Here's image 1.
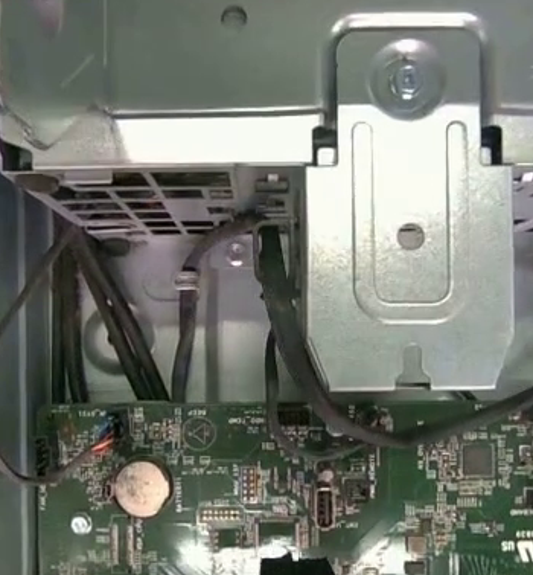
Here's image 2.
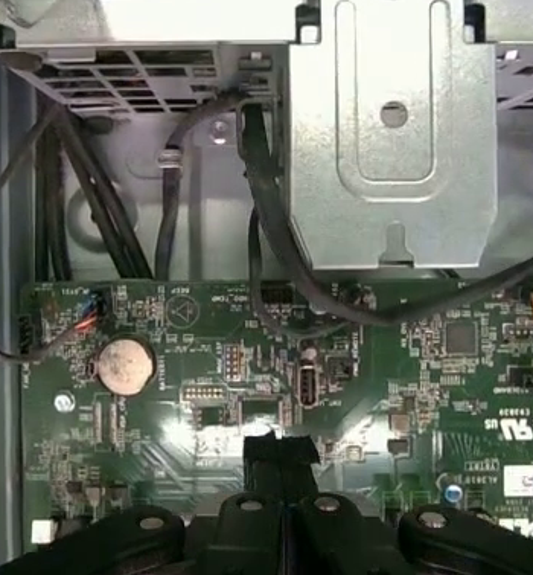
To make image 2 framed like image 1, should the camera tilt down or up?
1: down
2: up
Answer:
2: up
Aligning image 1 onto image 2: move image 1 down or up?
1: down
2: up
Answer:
2: up
